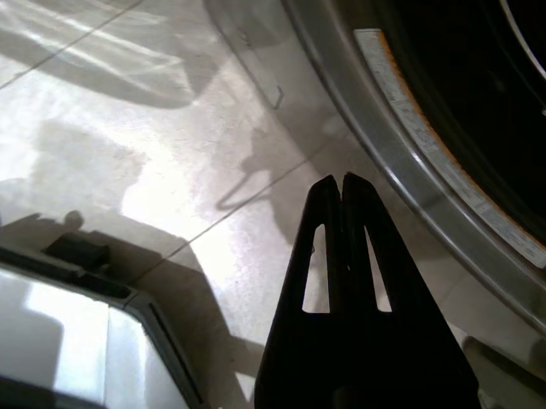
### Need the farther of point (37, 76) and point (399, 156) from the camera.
point (37, 76)

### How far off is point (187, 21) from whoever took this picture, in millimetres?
roughly 630mm

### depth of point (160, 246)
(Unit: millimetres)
roughly 634mm

